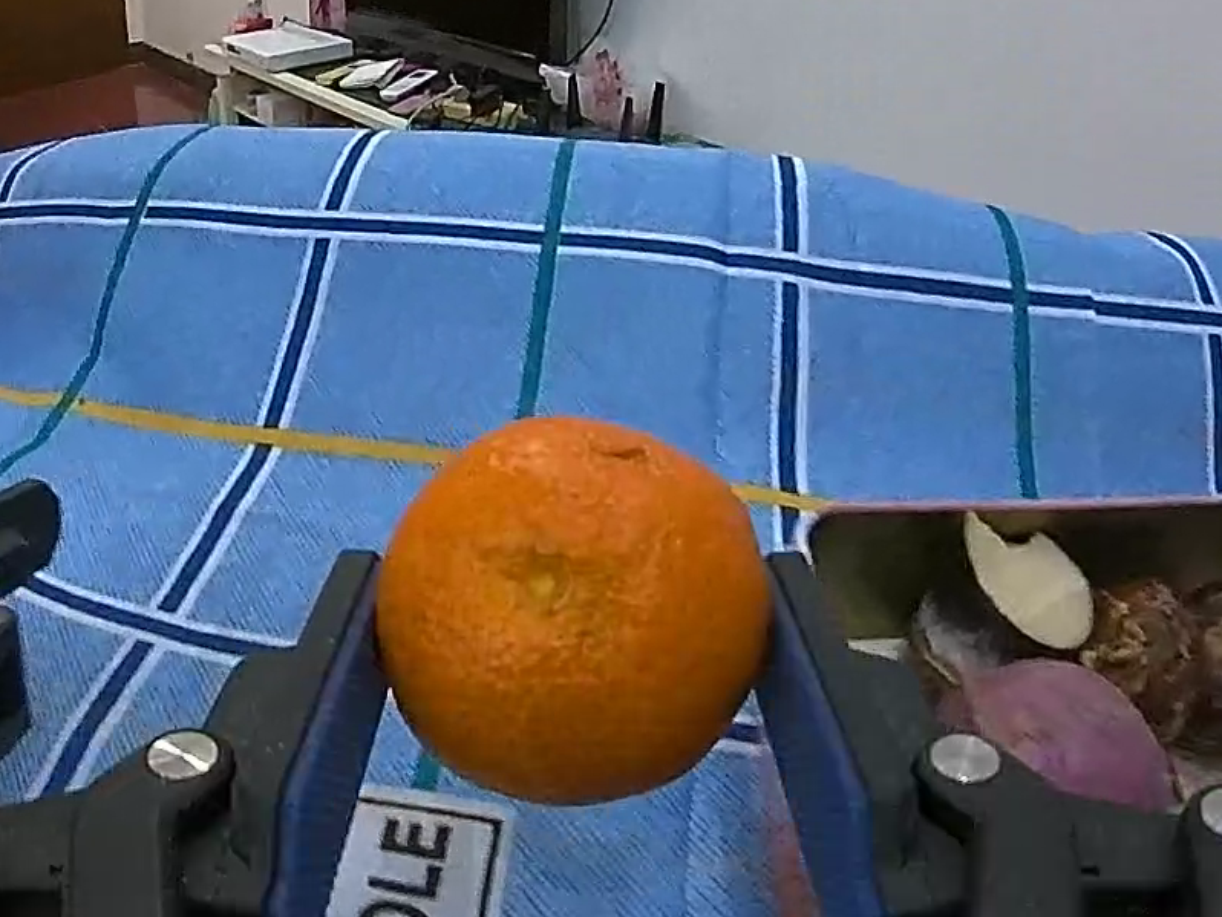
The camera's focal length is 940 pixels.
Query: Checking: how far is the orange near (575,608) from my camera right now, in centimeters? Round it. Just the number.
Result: 9
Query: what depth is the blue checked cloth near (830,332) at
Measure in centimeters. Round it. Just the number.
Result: 29
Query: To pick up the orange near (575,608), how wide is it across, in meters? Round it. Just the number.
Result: 0.04
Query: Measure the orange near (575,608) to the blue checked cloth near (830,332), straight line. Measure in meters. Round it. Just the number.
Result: 0.21
